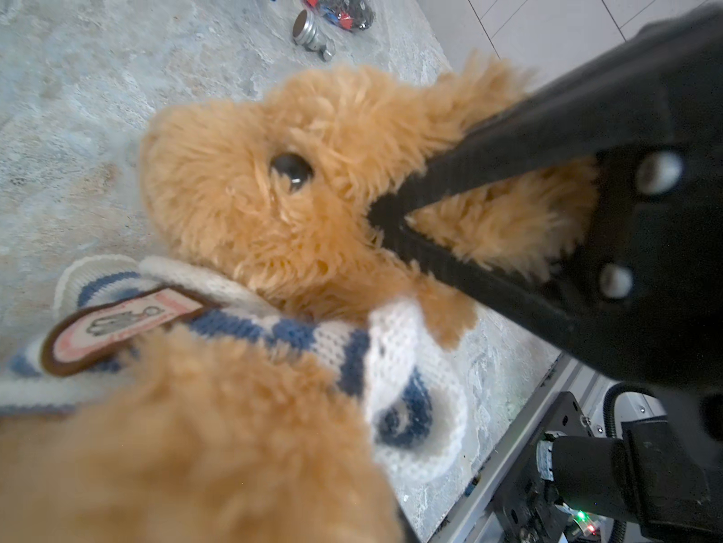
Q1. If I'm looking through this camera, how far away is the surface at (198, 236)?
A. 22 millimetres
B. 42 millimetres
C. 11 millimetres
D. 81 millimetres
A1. D. 81 millimetres

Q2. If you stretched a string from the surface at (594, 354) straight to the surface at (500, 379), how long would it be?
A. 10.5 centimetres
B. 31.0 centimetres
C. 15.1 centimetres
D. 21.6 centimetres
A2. B. 31.0 centimetres

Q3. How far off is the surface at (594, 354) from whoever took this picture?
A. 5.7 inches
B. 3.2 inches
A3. B. 3.2 inches

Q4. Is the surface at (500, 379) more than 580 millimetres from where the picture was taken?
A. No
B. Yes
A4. A. No

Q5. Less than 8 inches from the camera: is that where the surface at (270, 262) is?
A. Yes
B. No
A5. A. Yes

